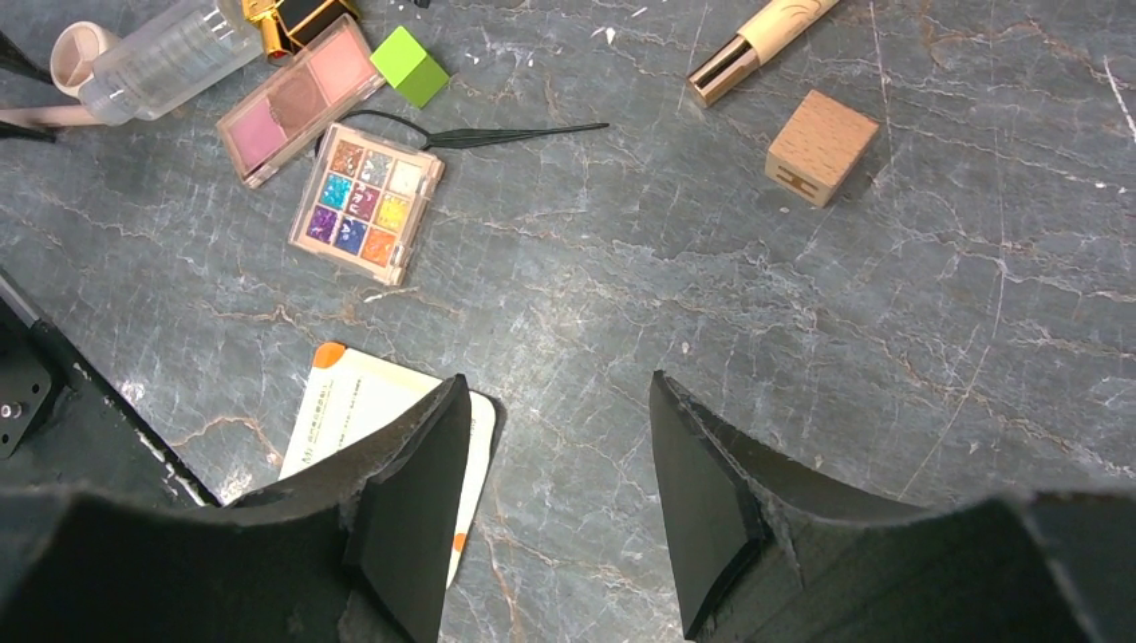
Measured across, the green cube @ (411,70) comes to 0.024 m.
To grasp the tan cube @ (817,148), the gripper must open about 0.030 m.
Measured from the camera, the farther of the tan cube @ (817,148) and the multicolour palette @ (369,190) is the multicolour palette.
